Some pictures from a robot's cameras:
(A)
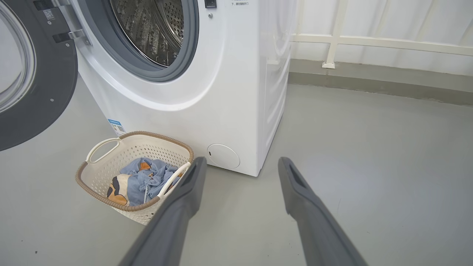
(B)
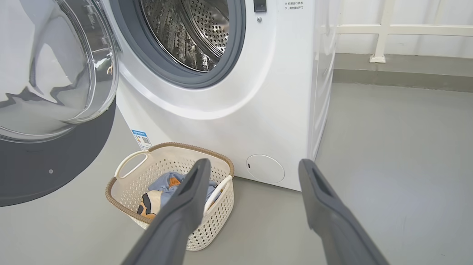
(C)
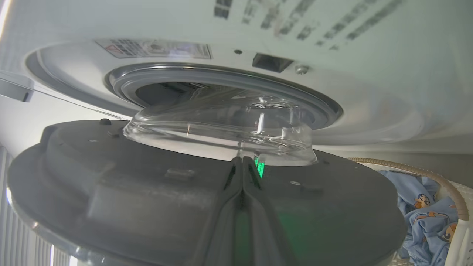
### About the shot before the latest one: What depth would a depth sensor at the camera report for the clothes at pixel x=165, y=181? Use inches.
25.9 inches

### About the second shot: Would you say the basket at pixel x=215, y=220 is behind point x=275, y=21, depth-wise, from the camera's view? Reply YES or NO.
YES

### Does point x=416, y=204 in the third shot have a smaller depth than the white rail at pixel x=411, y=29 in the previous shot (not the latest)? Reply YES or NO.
YES

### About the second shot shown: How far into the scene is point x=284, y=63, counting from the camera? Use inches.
15.6 inches

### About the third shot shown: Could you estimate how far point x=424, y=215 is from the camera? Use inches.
12.1 inches

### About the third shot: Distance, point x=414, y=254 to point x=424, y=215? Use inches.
2.7 inches

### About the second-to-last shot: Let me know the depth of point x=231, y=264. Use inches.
19.1 inches

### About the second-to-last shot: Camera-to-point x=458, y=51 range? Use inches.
39.3 inches

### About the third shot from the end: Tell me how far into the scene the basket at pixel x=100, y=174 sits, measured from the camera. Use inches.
20.3 inches

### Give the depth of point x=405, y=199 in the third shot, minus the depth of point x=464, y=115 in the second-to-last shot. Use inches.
-14.7 inches

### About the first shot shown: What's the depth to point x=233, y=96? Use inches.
15.8 inches

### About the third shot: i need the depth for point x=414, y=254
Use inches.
11.6 inches

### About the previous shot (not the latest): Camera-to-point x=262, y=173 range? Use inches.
23.9 inches

